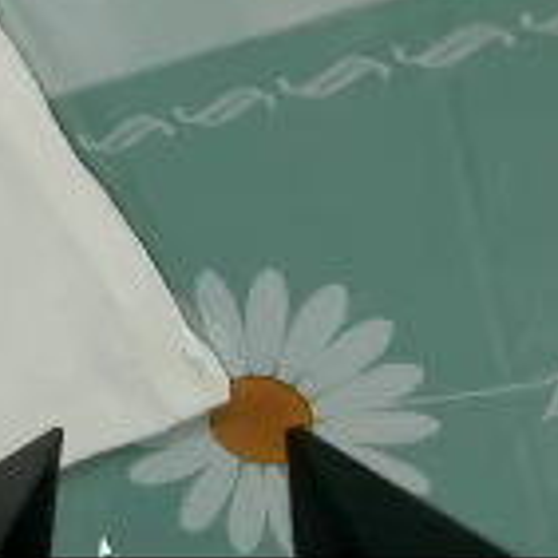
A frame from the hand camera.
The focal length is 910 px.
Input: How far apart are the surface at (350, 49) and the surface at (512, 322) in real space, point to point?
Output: 10.3cm
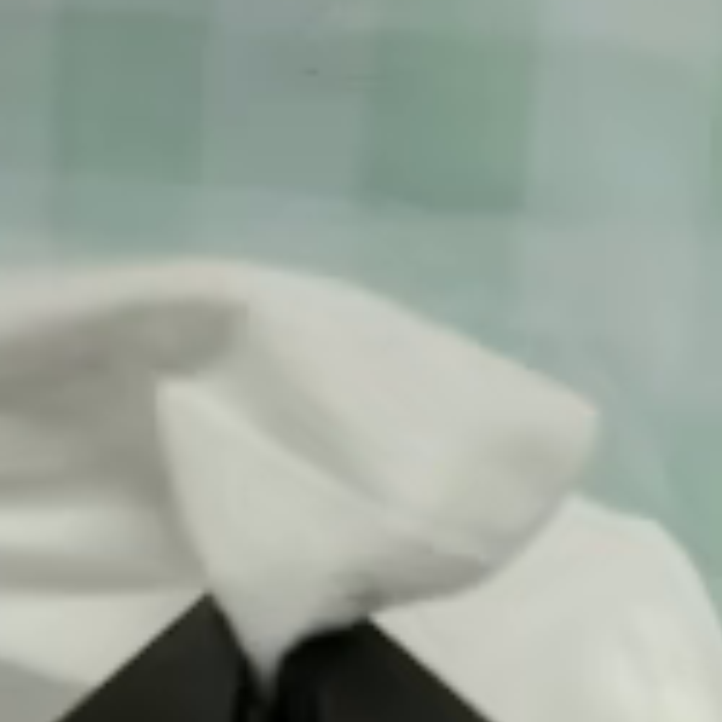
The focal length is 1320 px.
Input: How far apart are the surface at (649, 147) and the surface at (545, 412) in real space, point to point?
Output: 6.5cm
